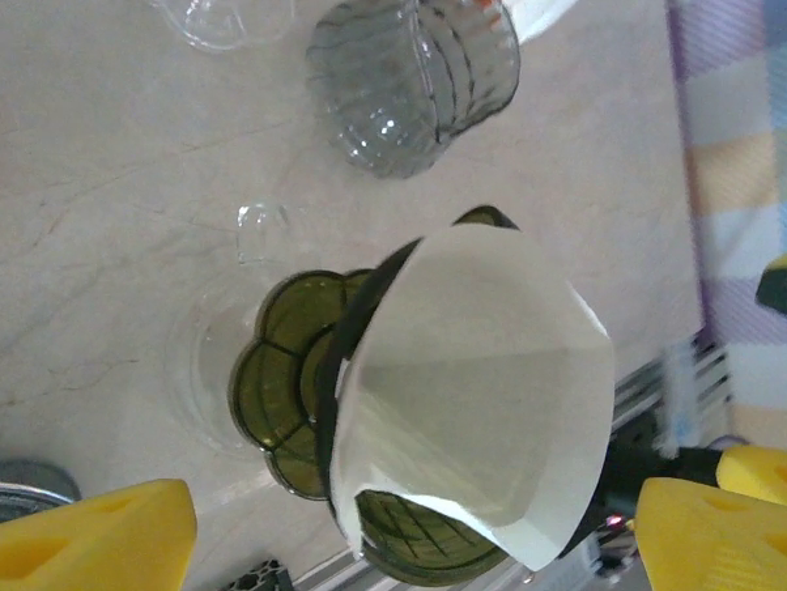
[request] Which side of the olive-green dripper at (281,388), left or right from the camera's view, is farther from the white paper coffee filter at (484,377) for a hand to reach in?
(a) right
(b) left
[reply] b
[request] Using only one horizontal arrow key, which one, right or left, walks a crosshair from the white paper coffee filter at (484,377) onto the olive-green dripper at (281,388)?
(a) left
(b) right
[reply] a
